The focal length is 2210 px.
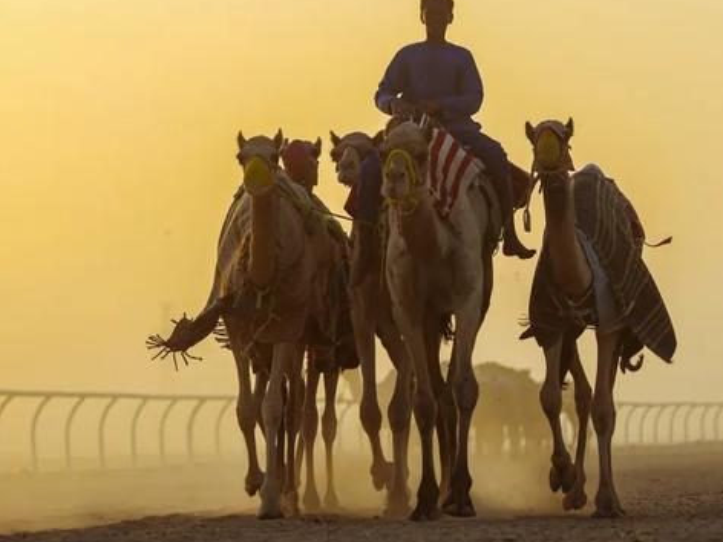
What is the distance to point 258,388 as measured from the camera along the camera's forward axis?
18701 mm

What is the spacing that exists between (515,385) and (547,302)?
29473mm

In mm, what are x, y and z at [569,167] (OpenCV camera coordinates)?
(1457, -726, 15463)

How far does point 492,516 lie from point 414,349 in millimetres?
1701

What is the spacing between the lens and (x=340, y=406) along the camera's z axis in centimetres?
5036

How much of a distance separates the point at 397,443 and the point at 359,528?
112 inches

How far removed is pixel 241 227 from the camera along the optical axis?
691 inches

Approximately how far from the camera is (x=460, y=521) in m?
15.4

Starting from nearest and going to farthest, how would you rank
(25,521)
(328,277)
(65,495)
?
(328,277)
(25,521)
(65,495)

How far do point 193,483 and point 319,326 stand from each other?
24.2m

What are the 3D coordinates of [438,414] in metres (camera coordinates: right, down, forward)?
(0.67, 1.23, 18.97)

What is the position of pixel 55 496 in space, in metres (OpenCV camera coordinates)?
(-4.95, 3.66, 35.88)

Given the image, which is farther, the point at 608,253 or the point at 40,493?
the point at 40,493

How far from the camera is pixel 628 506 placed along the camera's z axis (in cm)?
1970

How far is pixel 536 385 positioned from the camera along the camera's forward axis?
153ft

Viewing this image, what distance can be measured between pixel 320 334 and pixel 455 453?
195cm

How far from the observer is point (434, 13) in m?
18.0

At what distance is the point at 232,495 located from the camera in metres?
34.3

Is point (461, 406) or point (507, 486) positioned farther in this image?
point (507, 486)

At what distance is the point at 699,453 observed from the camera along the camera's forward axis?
58.3m

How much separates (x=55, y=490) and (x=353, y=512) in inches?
766

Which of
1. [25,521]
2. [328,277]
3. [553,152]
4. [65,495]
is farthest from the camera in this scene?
[65,495]

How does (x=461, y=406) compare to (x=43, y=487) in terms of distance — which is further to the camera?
(x=43, y=487)
